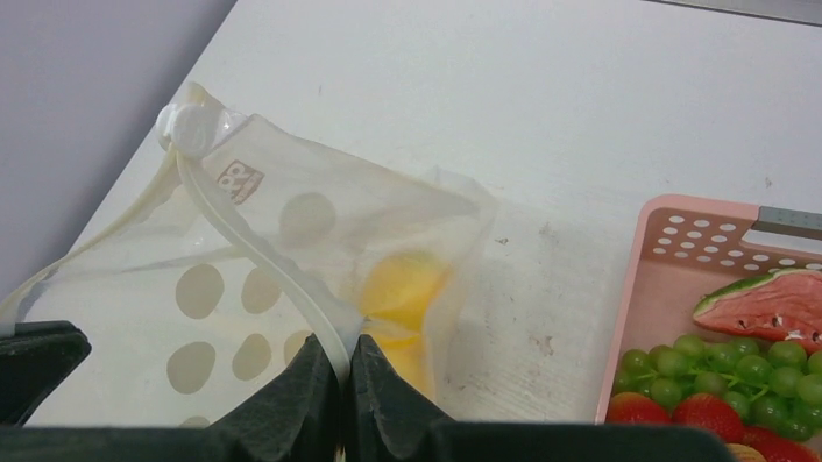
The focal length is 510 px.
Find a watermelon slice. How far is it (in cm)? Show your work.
Position in the image: (780, 306)
Edge pixels: (769, 338), (778, 271)
Apparent span = √((778 − 769)² + (338 − 271)²) = 68 px
Actual span ≈ 4.5 cm
Depth = focal length × actual span / apparent span = 510 × 4.5 / 68 = 33.8 cm
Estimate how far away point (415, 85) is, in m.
0.531
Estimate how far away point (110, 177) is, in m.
0.640
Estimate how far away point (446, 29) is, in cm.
54.5
